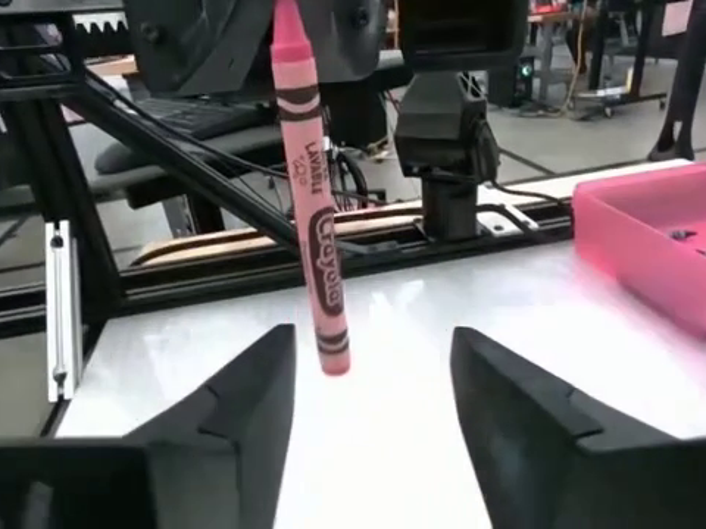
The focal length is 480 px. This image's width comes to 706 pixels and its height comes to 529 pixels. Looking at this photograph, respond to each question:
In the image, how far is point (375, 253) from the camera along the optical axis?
48.5 cm

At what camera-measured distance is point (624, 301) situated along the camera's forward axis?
41.3 centimetres

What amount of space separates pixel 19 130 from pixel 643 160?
3.46 metres

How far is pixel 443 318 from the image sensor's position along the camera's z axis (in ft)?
1.37

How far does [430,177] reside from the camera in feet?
1.58

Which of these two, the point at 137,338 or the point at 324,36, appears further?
the point at 137,338

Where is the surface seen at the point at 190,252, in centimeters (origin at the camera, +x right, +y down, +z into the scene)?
(-19.1, -1.5, 54.7)

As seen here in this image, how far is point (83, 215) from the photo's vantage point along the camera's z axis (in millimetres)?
407

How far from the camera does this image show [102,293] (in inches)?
17.23

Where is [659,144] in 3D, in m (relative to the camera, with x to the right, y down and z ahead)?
(1.971, -0.774, 3.167)

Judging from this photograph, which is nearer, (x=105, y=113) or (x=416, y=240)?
(x=105, y=113)

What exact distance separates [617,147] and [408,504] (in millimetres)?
3676

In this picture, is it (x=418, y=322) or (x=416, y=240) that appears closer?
(x=418, y=322)

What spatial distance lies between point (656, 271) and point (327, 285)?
14.69 inches

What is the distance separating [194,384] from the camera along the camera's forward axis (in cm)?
36.3

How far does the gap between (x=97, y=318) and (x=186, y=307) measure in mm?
83

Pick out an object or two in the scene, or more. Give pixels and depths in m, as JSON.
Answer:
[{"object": "pink crayon", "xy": [311, 191], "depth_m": 0.101}]

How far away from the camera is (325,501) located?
0.901 ft
